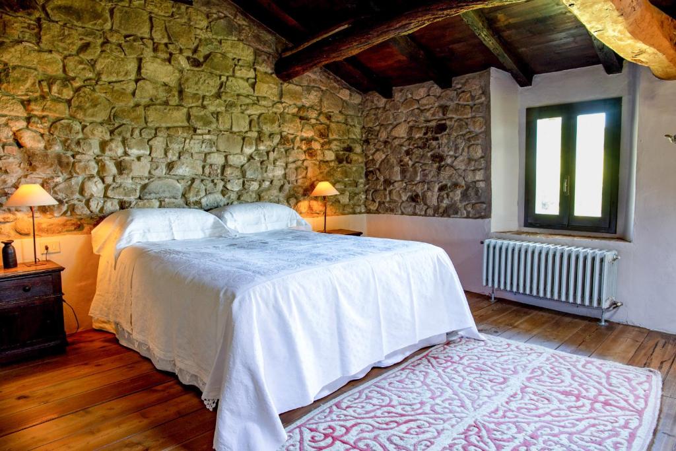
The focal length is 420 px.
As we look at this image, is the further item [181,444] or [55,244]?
[55,244]

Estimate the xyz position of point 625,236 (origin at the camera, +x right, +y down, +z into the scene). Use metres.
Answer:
(2.64, 0.10, 3.87)

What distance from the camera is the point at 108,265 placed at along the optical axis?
316 centimetres

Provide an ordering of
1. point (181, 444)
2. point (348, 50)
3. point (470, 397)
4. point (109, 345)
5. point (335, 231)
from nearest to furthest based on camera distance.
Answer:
point (181, 444) → point (470, 397) → point (109, 345) → point (348, 50) → point (335, 231)

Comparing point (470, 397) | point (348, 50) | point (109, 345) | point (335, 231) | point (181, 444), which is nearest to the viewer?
point (181, 444)

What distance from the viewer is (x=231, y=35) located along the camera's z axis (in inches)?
167

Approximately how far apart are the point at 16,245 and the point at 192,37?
7.70 ft

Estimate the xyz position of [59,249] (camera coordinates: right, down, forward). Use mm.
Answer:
(-2188, 186, 3301)

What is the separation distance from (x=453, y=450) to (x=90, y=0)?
406 centimetres

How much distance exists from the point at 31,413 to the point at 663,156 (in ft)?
15.2

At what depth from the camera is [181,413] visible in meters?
2.20

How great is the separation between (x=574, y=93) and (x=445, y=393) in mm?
3297

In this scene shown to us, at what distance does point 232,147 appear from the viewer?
4.29 m

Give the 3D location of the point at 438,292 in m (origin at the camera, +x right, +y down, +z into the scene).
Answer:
(0.73, 0.49, 3.05)

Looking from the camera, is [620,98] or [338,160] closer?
[620,98]

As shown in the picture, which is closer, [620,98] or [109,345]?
[109,345]

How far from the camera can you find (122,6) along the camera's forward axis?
3.57m

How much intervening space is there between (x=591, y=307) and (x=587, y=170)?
1330mm

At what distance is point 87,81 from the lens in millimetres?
3396

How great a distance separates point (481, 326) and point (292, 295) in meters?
2.13

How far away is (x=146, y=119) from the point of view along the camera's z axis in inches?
146

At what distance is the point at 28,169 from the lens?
3.14 meters

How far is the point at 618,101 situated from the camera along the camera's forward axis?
12.7 ft
